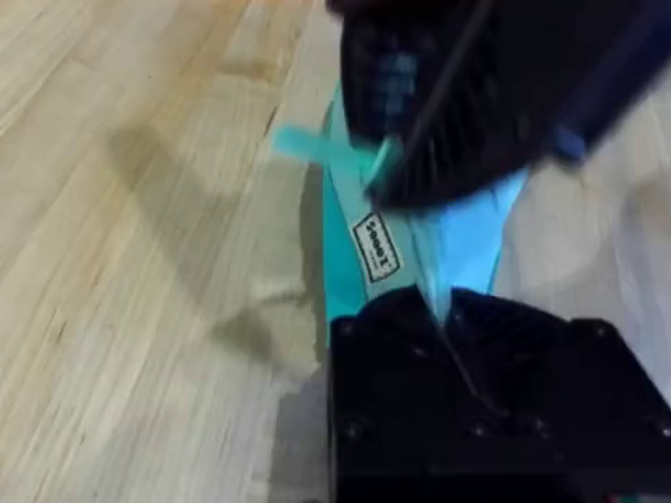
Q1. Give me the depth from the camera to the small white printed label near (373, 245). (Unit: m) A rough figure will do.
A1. Estimated at 0.21 meters.

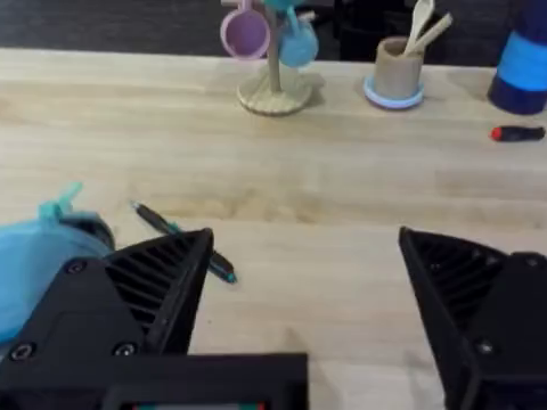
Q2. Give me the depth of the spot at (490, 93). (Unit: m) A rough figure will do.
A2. Estimated at 0.54 meters.

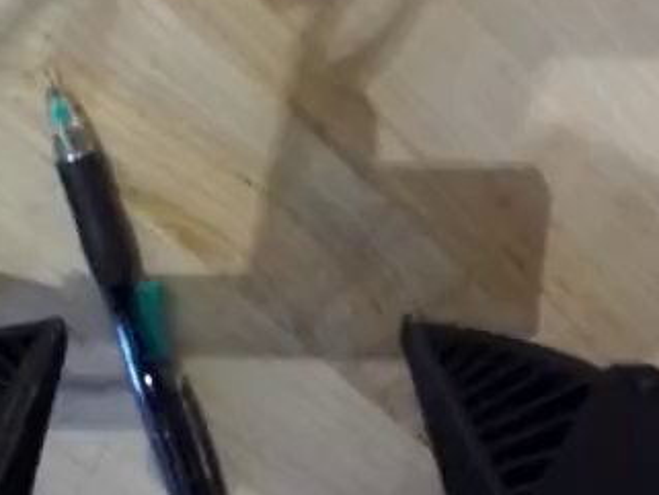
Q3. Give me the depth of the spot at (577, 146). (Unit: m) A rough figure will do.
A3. Estimated at 0.20 meters.

